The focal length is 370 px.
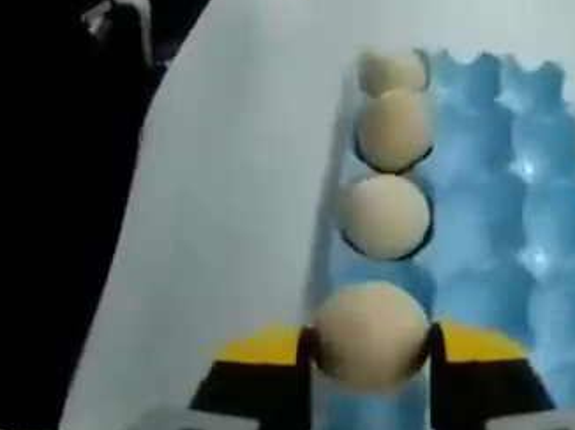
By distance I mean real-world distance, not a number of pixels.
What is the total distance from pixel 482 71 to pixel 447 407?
215 millimetres

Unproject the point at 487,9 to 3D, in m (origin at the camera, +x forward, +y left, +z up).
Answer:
(0.259, -0.175, 0.183)

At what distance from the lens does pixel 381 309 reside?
0.109 meters

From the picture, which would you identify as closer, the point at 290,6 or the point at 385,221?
the point at 385,221

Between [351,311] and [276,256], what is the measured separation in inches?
4.21

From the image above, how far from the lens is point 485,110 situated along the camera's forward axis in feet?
0.615

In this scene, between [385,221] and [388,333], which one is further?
[385,221]

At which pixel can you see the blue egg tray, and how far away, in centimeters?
(544, 229), 15.5 centimeters

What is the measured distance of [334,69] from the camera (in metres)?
0.263

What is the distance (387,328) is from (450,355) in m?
0.023

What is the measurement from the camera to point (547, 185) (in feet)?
0.537

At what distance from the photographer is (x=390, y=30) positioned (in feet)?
0.882

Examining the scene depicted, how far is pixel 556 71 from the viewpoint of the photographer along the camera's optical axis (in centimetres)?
18.6

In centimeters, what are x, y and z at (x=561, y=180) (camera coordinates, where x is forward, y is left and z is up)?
(16.2, -14.9, 1.4)

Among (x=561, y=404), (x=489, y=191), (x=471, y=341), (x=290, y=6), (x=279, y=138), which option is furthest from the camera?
(x=290, y=6)

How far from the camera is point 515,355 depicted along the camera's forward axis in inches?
3.07

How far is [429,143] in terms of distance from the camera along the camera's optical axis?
175 mm

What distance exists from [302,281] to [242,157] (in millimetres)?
94
